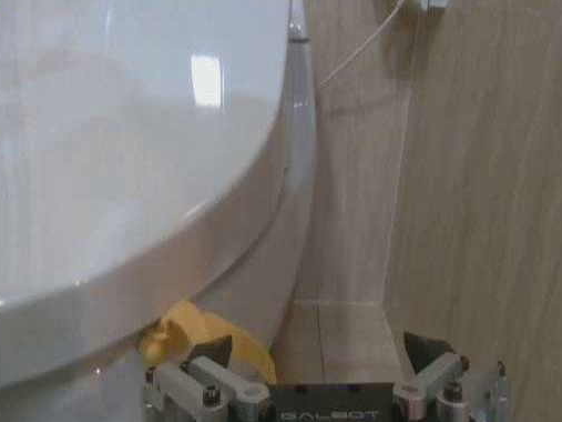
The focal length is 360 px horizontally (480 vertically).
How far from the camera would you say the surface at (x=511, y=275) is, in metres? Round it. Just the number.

0.38

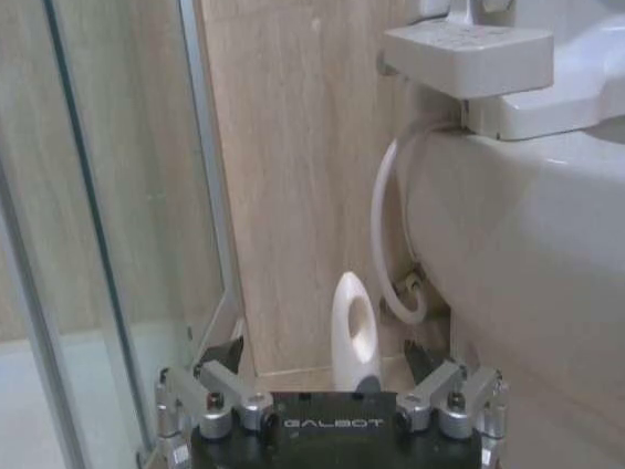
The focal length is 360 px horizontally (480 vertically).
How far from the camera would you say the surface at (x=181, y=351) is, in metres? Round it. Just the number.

0.54

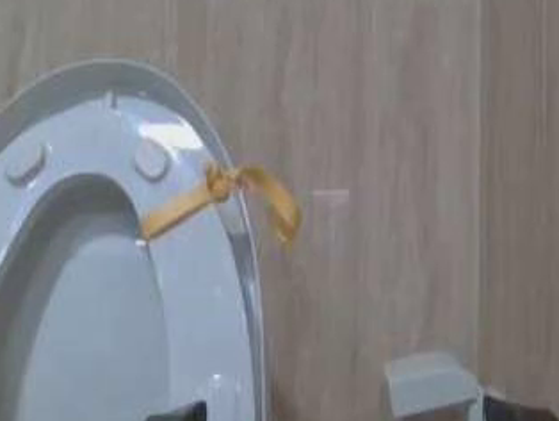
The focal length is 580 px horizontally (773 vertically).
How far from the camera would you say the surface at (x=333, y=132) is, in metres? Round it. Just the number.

0.85

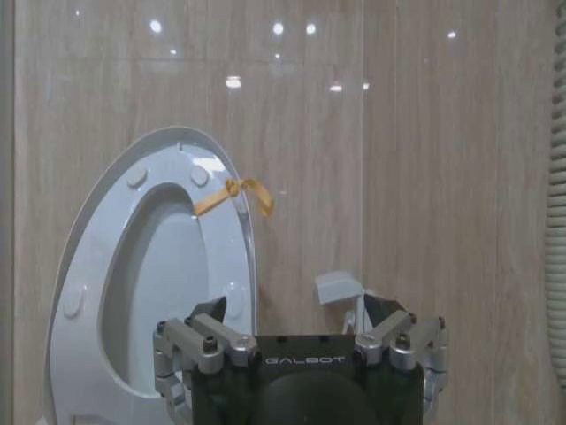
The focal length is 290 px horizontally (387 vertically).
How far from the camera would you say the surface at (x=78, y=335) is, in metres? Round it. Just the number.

0.51

